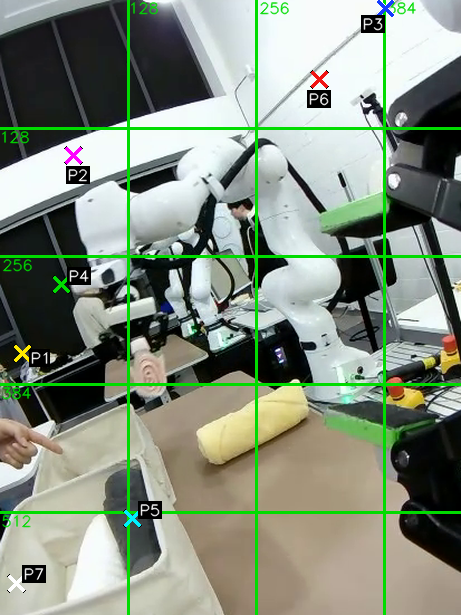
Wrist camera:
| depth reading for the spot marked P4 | 13 ft |
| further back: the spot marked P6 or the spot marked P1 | the spot marked P1 |
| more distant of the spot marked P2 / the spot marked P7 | the spot marked P2 |
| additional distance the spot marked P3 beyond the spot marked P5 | 5 ft |
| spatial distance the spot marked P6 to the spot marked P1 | 13 ft |
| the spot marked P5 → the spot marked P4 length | 13 ft |
